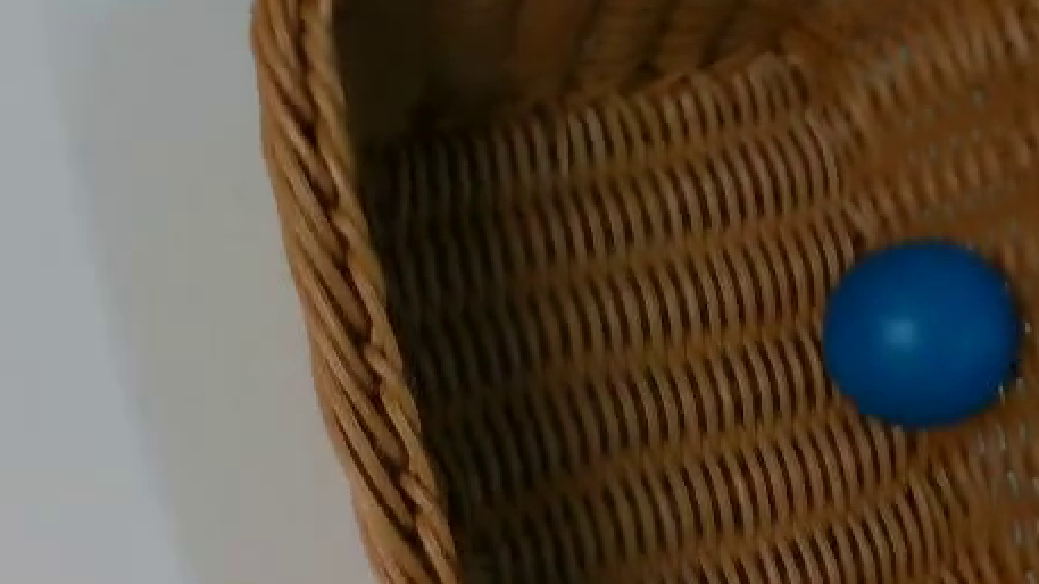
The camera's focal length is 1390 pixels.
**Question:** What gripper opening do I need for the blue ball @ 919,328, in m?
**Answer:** 0.044

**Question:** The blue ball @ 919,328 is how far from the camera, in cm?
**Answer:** 32.1

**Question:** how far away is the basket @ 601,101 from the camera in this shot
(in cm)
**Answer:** 34.3

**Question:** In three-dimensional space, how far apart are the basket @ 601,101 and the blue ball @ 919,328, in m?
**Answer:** 0.092

